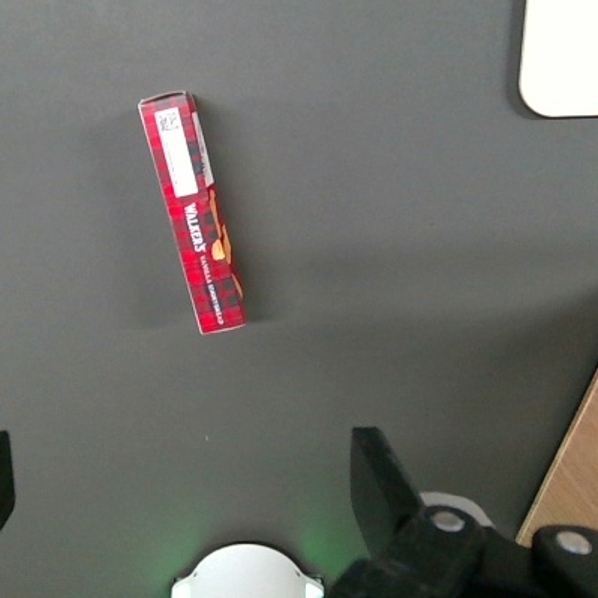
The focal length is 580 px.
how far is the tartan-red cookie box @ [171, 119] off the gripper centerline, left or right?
Left 0.026 meters.
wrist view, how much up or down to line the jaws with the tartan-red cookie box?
Up 0.103 meters.
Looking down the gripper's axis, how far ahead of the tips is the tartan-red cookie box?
0.346 meters.
